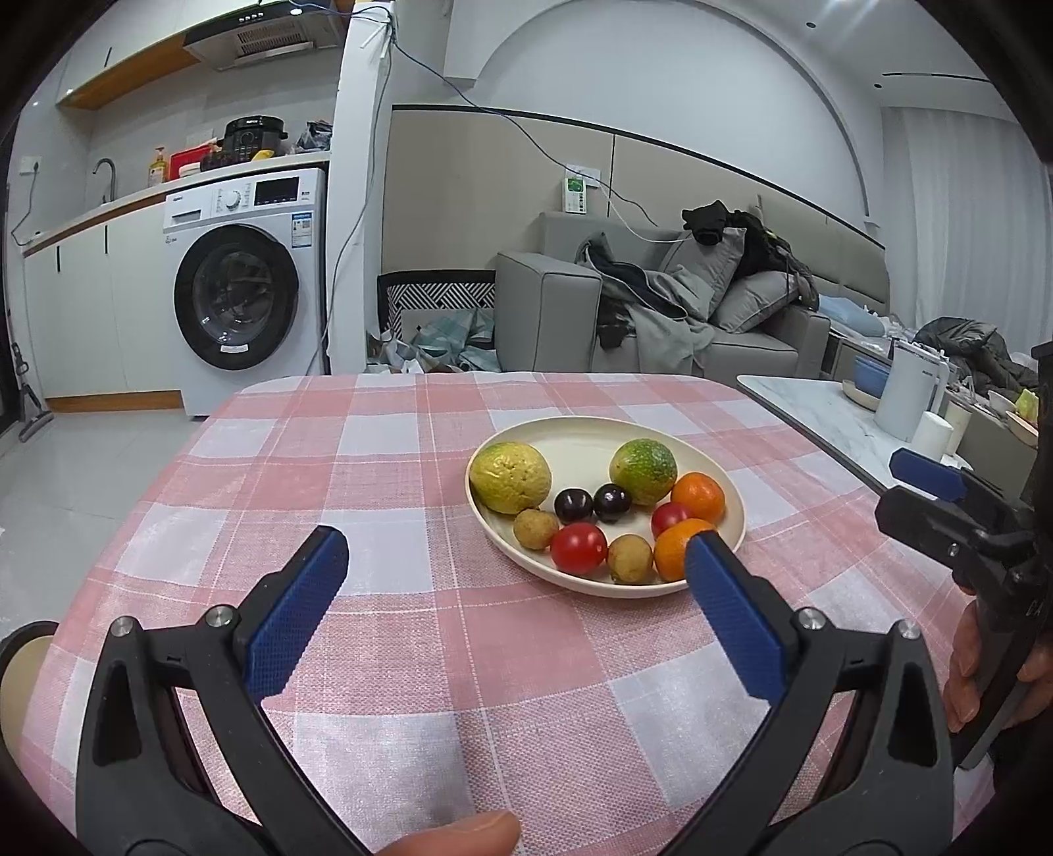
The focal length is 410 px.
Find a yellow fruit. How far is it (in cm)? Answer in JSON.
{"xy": [510, 477], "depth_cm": 24.0}
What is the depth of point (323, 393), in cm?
42.0
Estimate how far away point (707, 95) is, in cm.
152.6
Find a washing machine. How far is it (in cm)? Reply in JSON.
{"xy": [243, 241], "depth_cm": 95.1}
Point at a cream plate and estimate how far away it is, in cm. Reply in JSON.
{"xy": [579, 447], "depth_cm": 34.4}
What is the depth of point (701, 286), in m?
1.38
